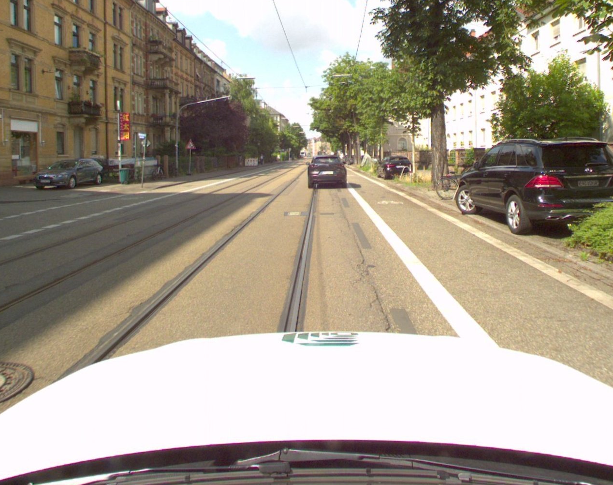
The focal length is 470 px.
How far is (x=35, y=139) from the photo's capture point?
27893mm

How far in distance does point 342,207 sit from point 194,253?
20.9 feet

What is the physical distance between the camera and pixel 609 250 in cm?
647

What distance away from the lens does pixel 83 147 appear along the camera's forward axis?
33.9m

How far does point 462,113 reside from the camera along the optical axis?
4744 centimetres

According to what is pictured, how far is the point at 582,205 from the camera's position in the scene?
779cm

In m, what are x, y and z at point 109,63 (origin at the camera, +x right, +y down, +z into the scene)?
(-16.20, -14.39, 36.75)

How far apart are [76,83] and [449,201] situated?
1167 inches

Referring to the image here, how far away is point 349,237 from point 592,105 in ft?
69.3

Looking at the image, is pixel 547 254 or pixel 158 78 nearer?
pixel 547 254

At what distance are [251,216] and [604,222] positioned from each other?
7.67 meters

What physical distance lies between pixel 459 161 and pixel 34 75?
2664 centimetres

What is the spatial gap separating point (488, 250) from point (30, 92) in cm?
2917

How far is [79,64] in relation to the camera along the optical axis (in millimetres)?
30801

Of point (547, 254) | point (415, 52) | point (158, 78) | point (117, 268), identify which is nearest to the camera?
point (117, 268)

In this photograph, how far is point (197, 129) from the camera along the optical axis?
50.1 metres

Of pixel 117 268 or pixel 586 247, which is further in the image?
pixel 586 247

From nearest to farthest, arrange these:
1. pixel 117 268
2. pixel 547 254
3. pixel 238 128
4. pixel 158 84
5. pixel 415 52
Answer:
pixel 117 268 → pixel 547 254 → pixel 415 52 → pixel 158 84 → pixel 238 128

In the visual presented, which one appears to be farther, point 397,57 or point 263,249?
point 397,57

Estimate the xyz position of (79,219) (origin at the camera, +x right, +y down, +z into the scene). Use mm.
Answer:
(-5795, -631, 12171)

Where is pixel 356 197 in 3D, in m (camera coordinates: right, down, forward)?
(1.72, -1.58, 16.25)

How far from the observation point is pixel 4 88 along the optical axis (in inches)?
972

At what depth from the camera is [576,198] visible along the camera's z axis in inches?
311
